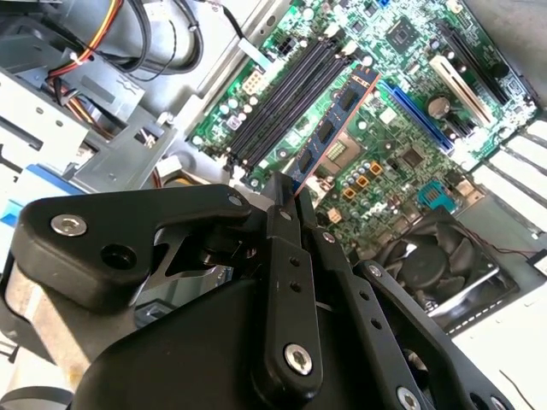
what depth is the green motherboard at (402, 128) at
Tell me briefly. Answer: 0.329m.
For this image, is the camera closer to the fan at (436, 257) or not, when compared with the ram at (335, 124)? Answer: no
How far off is the ram at (335, 124) from the fan at (436, 257)? Tell me briefly. Answer: About 0.200m, straight-line.
Which is farther from the spot the photo was taken from, the surface at (144, 60) or the surface at (34, 216)? Tell me briefly. Answer: The surface at (144, 60), I'd say.
